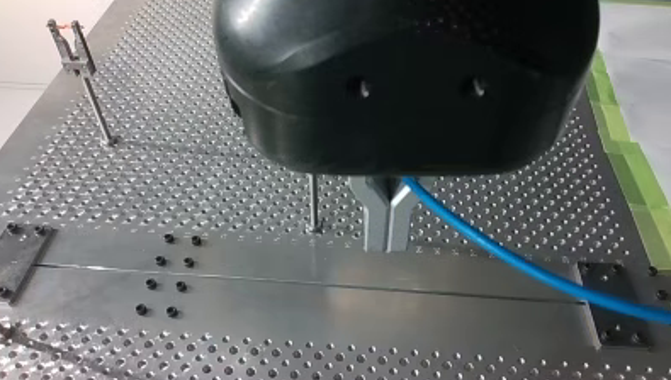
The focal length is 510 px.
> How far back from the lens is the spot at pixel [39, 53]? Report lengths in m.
1.599 m.
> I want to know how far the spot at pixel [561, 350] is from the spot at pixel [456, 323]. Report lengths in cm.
10.1 cm.
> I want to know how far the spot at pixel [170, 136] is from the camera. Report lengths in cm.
69.7 cm.
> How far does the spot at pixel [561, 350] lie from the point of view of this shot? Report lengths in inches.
19.1 in.
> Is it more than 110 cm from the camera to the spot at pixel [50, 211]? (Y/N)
N.
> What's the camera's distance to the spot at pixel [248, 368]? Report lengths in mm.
471 mm.
